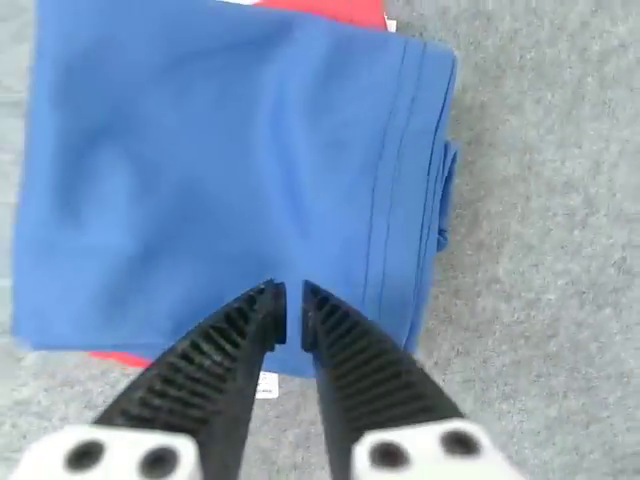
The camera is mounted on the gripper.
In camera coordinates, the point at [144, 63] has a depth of 175 mm.
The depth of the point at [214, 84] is 182 mm.
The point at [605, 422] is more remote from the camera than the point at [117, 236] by 102 mm.
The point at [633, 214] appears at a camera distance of 253 mm.
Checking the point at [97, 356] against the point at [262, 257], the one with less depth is the point at [262, 257].
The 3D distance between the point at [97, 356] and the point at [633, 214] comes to 304 mm.
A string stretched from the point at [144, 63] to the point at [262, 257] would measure 88 mm.
